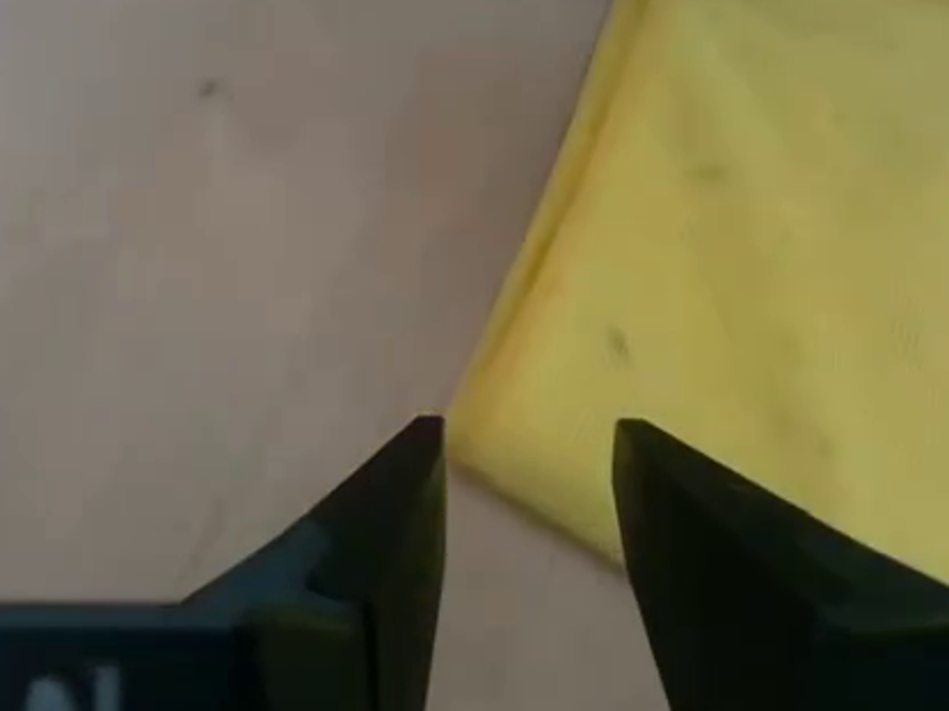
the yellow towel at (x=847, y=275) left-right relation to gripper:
Right.
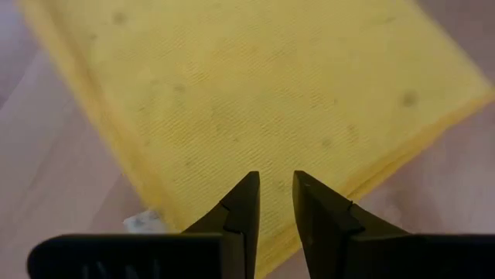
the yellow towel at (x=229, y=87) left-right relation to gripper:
Left.
